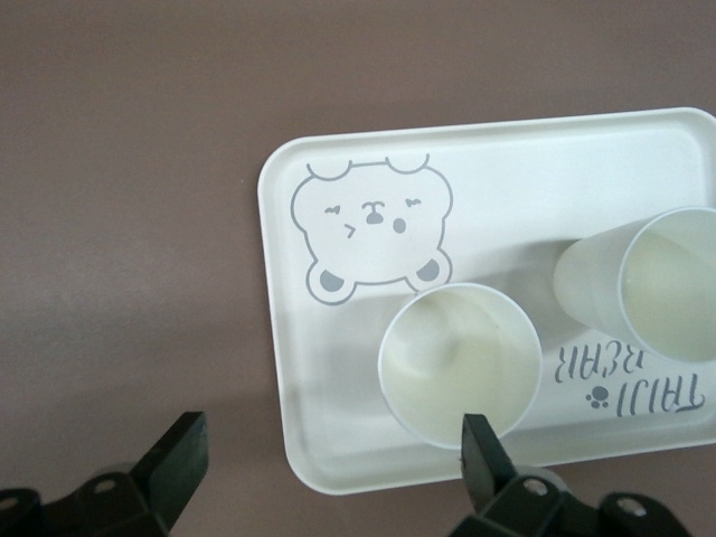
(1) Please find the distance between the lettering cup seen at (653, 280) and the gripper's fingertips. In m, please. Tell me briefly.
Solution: The distance from the fingertips to the lettering cup seen at (653, 280) is 0.230 m.
